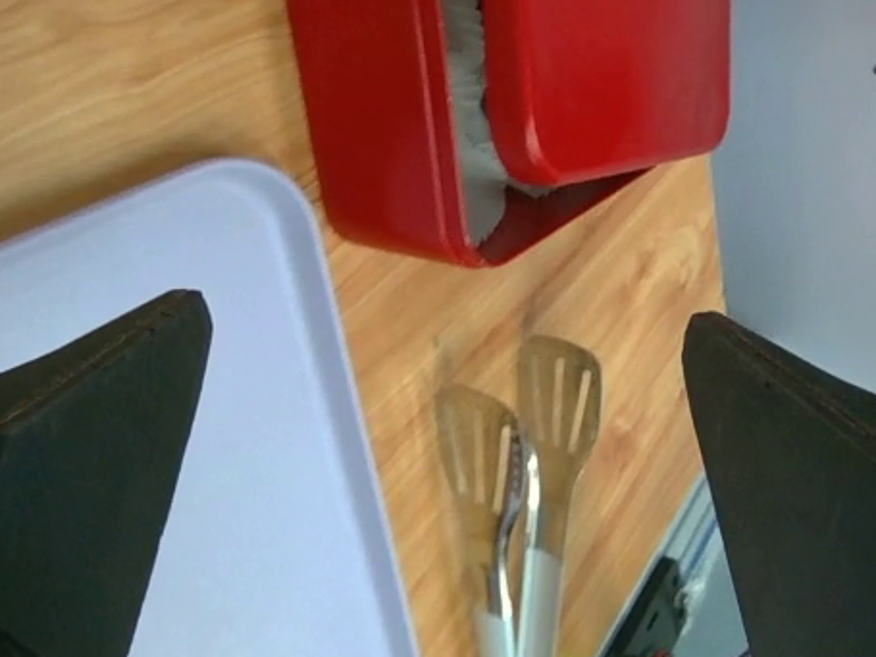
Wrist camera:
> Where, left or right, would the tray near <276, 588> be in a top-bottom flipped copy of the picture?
left
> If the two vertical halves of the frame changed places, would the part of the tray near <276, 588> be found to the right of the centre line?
yes
